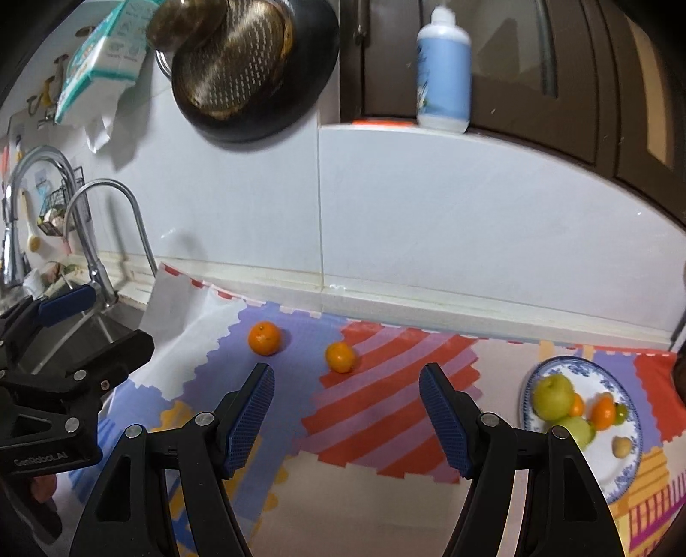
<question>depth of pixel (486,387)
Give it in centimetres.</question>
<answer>About 25.6 centimeters.</answer>
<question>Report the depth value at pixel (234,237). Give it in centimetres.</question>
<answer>I'd say 34.4 centimeters.</answer>
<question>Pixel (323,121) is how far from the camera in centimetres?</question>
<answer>Looks like 24.0 centimeters.</answer>
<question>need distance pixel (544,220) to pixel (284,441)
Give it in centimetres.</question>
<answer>Around 35.2 centimeters, point to point.</answer>
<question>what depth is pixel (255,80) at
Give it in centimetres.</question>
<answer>18.2 centimeters from the camera.</answer>
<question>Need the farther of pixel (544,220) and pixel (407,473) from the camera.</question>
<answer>Pixel (544,220) is farther.</answer>
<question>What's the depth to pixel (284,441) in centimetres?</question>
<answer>It's about 21.2 centimeters away.</answer>
